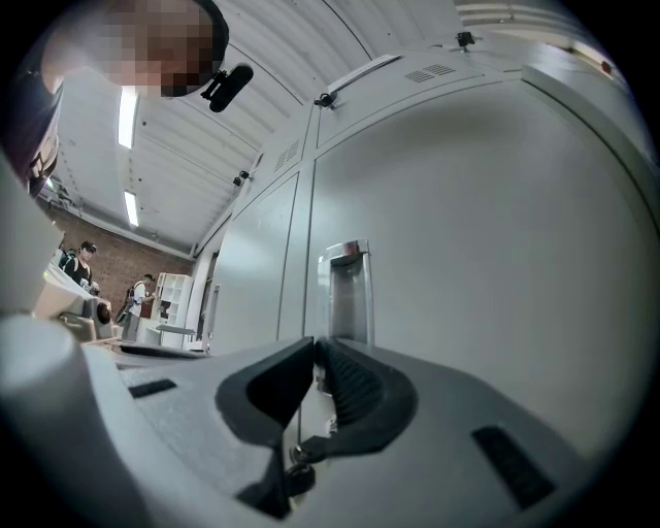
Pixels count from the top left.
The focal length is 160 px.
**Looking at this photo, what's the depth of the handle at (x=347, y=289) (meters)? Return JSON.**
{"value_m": 0.111}

